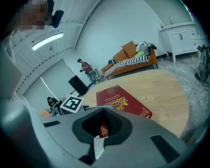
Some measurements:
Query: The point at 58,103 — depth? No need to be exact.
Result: 2.2 m
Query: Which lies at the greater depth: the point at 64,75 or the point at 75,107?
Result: the point at 64,75
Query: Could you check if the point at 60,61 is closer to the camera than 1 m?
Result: no
